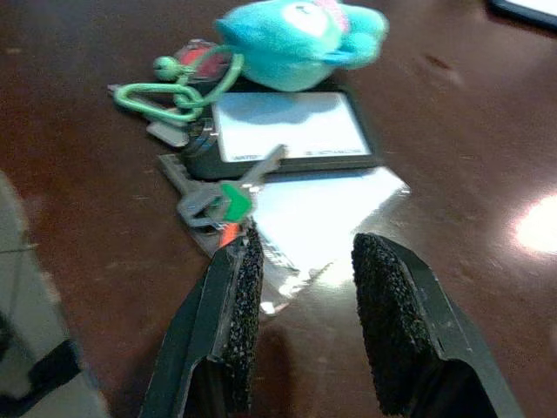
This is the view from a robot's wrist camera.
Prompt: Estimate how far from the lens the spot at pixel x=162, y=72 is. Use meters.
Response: about 0.191 m

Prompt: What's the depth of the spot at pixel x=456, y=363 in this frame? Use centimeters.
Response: about 6.4 cm

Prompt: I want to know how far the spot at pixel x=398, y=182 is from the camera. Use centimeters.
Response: about 18.7 cm

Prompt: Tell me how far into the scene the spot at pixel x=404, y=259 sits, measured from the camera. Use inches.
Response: about 3.4 in

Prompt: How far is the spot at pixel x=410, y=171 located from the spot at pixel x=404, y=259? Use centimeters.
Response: about 11.8 cm

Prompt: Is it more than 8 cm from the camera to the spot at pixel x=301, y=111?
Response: yep

